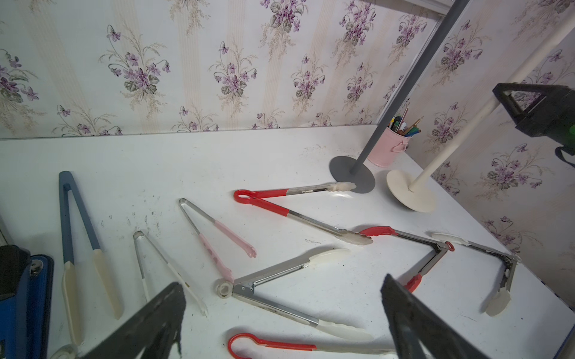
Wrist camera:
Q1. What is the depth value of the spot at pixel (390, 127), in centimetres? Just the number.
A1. 59.8

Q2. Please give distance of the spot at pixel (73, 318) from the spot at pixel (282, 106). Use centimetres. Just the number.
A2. 60.9

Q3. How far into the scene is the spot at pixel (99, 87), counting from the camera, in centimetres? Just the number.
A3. 41.8

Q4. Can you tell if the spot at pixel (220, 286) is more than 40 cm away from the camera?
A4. no

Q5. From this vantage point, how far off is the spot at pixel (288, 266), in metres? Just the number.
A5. 0.369

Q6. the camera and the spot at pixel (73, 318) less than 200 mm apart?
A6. no

